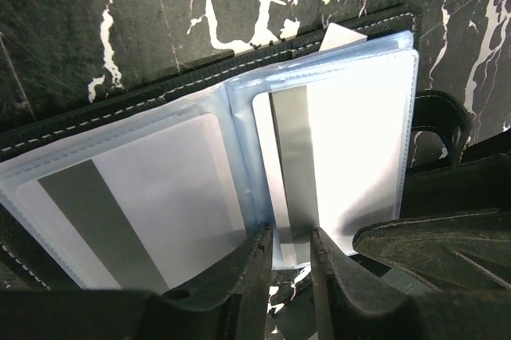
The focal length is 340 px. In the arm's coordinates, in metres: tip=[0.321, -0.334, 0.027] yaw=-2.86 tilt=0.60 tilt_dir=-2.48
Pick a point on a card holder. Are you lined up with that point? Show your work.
Card holder: pixel (212, 102)
Spot straight below the gripper: (289, 231)
Offset right in the image ≈ -0.022 m
Offset up in the image ≈ 0.063 m
Image right, in the arm's axes = (cos(yaw), sin(yaw)) = (cos(-2.86), sin(-2.86)) = (-0.961, -0.278)
Image up, in the arm's axes = (-sin(yaw), cos(yaw)) = (0.278, -0.961)
Move = offset right × image right + offset up × image up = -0.022 × (-0.961, -0.278) + 0.063 × (0.278, -0.961) = (0.039, -0.054) m
New position = tip + move = (0.321, -0.334) + (0.039, -0.054) = (0.360, -0.388) m
Length of the move = √(0.039² + (-0.054)²) = 0.067 m
Lined up (within 0.02 m)? 0.067 ≥ 0.02, so no
